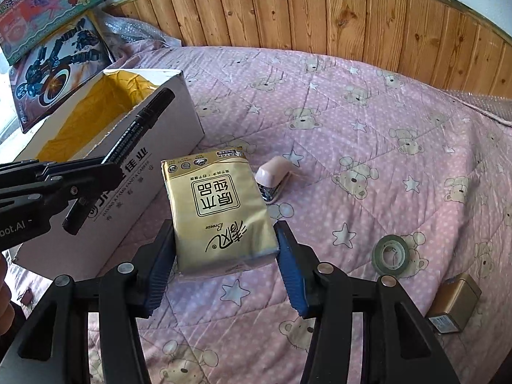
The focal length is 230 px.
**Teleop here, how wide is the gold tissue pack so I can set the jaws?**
5.0 centimetres

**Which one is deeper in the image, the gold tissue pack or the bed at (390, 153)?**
the bed

